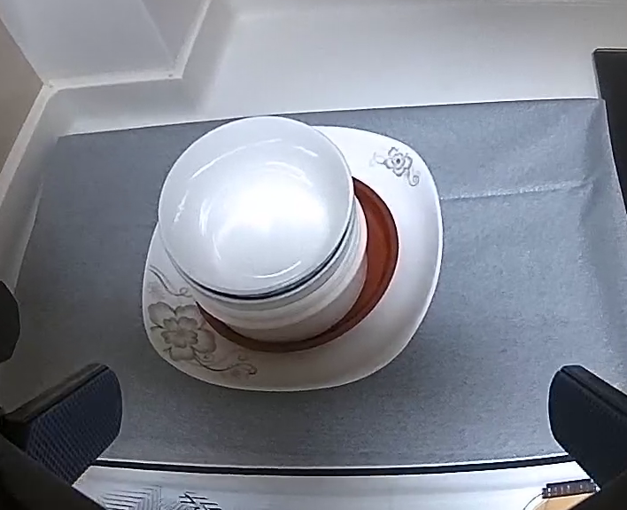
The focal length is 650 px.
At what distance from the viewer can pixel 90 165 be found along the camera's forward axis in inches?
22.84

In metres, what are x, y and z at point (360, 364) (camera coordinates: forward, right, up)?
(0.412, 0.029, -0.069)

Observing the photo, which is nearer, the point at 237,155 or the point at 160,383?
the point at 237,155

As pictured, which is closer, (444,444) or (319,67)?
(444,444)

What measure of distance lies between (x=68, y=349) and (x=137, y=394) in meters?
0.08

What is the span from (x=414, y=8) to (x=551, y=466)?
43.9 centimetres

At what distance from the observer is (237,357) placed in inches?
17.40

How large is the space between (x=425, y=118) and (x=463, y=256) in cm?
12.8

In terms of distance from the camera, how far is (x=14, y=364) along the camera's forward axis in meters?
0.50

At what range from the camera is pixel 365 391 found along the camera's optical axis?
1.411 ft

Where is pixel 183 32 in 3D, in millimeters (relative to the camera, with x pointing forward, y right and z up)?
(573, -119, 201)

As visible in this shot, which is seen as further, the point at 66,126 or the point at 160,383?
the point at 66,126

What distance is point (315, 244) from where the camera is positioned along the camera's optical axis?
1.273ft

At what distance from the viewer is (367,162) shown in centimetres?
49.4

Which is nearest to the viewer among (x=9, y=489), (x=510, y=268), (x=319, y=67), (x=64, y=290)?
(x=9, y=489)

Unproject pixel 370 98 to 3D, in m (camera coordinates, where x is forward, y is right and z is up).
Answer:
(0.562, 0.049, 0.134)

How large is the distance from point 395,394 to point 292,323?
0.275 ft

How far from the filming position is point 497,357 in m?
0.42

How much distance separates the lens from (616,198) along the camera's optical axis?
0.44m

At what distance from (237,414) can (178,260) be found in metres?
0.12

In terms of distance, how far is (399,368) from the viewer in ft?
1.42

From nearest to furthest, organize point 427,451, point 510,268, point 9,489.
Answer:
point 9,489, point 427,451, point 510,268

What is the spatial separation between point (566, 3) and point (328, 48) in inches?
9.23
